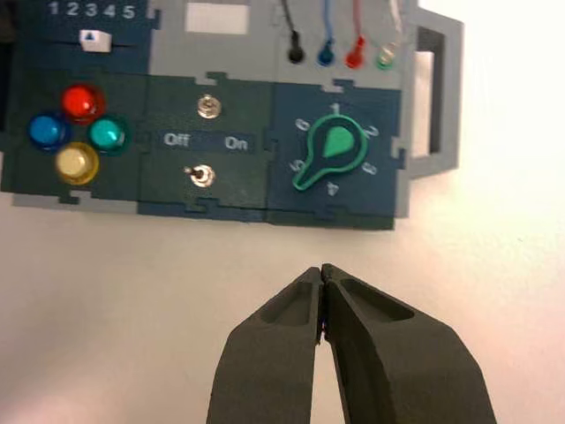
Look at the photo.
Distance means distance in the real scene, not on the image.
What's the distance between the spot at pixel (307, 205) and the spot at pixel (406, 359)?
Around 22.0 cm.
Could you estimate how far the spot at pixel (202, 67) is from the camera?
About 29.9 cm from the camera.
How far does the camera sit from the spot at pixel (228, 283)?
It's 37.0 cm away.
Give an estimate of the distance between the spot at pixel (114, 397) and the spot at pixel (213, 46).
Close to 34.1 cm.
